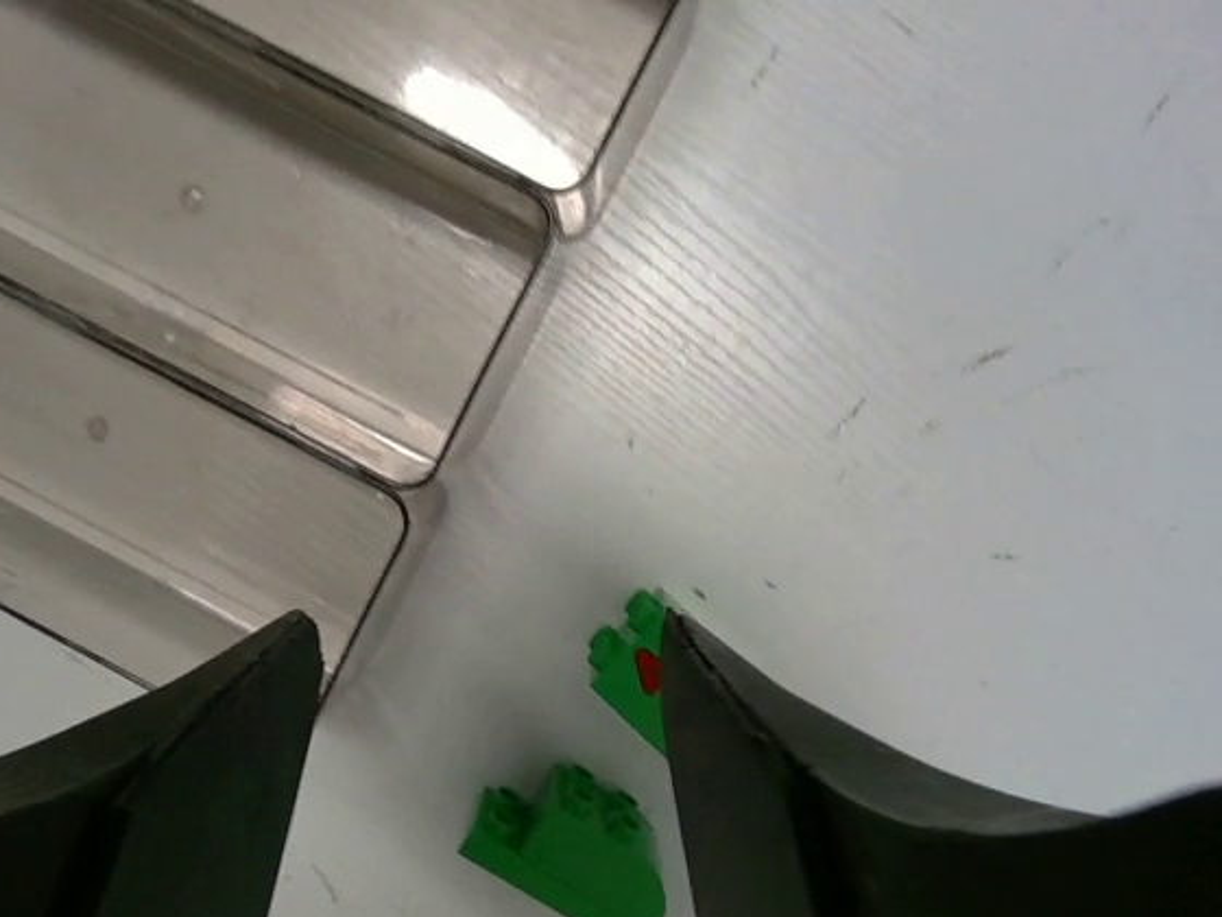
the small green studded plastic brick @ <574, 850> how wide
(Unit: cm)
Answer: 4 cm
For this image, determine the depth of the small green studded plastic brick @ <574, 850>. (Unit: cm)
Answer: 25 cm
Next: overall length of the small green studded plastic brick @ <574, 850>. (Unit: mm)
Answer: 63 mm
